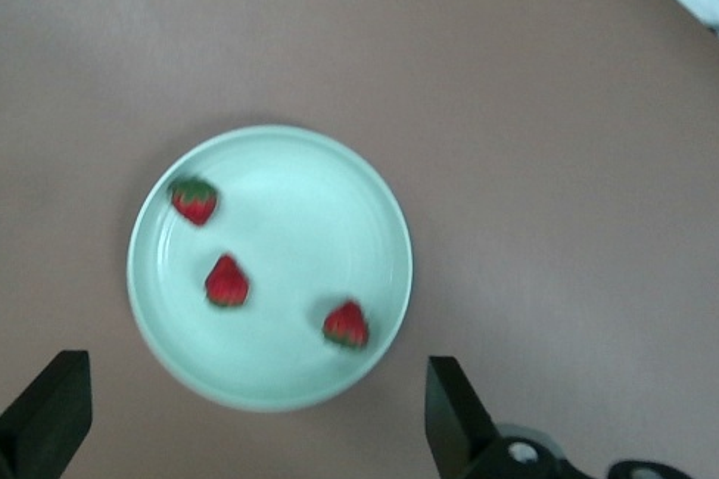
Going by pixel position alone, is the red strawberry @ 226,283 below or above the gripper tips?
In the shot, the red strawberry @ 226,283 is above the gripper tips.

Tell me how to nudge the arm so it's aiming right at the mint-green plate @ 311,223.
Shift it 22 mm right and 2 mm up.

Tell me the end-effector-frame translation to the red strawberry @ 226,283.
You'd move 37 mm left, 35 mm down and 227 mm forward.

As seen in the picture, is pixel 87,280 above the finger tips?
Yes.

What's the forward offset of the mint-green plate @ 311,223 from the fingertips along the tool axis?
Something like 254 mm.

